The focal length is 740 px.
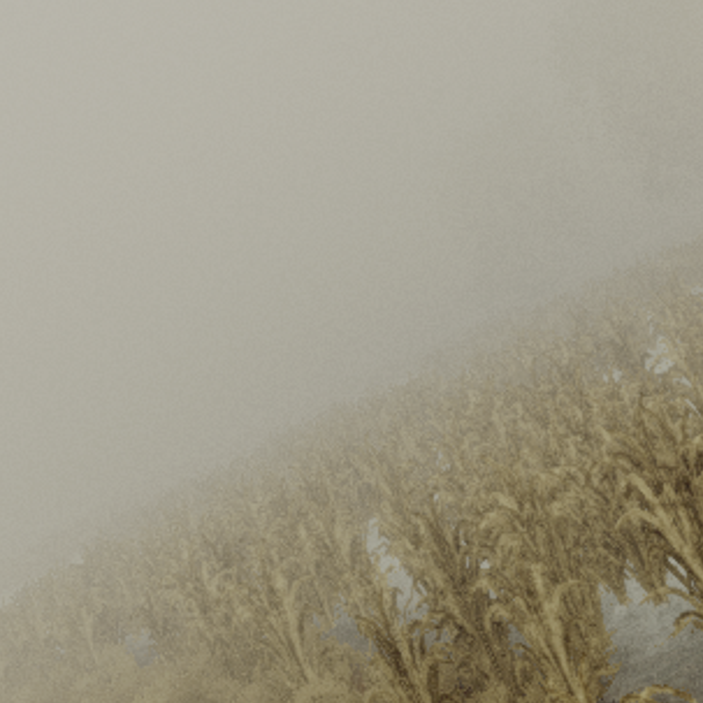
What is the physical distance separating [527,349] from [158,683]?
13823mm

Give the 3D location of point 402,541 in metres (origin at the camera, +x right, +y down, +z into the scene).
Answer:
(0.59, 2.17, 9.13)

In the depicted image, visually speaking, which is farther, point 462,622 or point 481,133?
point 481,133

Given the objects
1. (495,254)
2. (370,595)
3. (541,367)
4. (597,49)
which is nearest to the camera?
(370,595)

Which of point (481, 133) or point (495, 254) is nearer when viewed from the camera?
point (495, 254)

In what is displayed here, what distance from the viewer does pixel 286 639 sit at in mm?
9072

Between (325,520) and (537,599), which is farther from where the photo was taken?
(325,520)

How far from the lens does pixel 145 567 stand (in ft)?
54.5

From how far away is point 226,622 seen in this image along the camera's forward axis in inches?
442

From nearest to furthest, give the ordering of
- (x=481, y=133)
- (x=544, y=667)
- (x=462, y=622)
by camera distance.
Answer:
(x=544, y=667) < (x=462, y=622) < (x=481, y=133)

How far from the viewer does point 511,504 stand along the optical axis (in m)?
7.62

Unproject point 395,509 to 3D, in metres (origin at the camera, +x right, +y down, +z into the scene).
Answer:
(0.64, 2.25, 11.41)

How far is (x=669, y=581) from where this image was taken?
8375mm

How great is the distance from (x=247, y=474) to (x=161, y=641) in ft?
63.8
